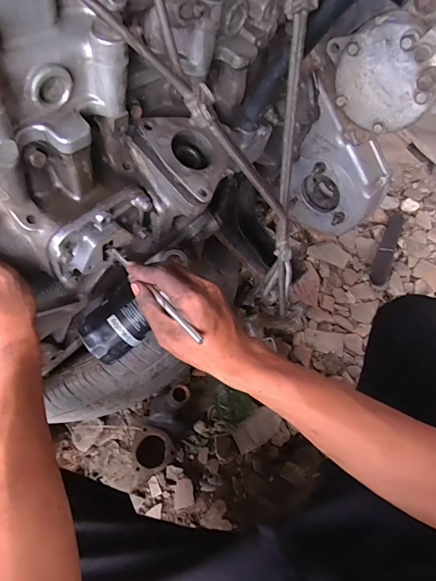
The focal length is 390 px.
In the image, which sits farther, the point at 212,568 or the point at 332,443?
the point at 212,568

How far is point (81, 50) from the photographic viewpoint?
294 millimetres

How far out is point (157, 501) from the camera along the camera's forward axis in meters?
0.653

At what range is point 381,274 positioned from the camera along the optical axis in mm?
850

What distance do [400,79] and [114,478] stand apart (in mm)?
709

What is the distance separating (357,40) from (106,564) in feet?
1.906

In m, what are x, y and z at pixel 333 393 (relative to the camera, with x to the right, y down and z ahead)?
(0.106, 0.095, 0.357)

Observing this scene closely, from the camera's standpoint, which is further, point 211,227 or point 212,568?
point 211,227

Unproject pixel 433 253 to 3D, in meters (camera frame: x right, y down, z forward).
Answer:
(0.502, -0.086, 0.898)

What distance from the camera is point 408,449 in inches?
12.69

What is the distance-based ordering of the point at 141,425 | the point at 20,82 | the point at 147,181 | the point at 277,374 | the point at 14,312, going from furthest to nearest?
the point at 141,425, the point at 147,181, the point at 277,374, the point at 14,312, the point at 20,82

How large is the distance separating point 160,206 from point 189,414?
43.3cm

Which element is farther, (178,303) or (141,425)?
(141,425)

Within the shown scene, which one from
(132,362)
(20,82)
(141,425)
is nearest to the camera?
(20,82)

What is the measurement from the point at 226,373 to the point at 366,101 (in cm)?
34.3

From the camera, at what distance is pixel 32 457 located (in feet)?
0.952

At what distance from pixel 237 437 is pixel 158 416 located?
0.153 m

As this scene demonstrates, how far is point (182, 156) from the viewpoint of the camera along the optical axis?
0.415 metres

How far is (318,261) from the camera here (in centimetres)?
88.3

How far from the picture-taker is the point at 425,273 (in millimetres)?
866

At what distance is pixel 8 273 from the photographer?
0.322 m

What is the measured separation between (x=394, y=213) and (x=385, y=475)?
0.763m

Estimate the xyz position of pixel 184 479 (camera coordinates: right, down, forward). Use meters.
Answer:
(-0.057, 0.320, 0.660)
